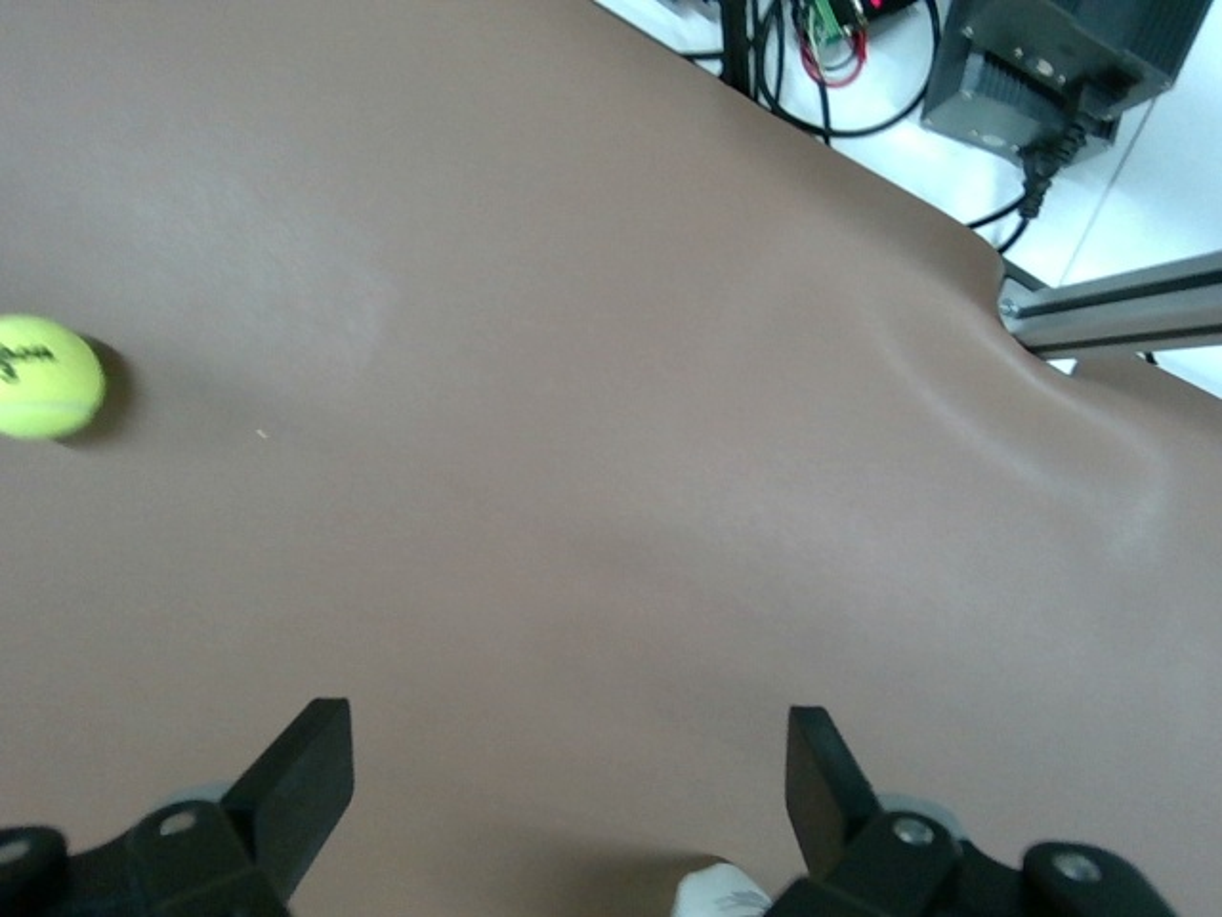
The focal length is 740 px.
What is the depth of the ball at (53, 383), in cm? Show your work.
Real span ≈ 6.7 cm
Edge pixels: (53, 321), (53, 438)
Apparent span = 438 - 321 = 117 px
Depth = focal length × real span / apparent span = 740 × 6.7 / 117 = 42.4 cm
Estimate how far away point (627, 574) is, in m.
0.522
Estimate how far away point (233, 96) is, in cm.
46.4
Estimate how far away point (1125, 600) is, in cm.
58.3
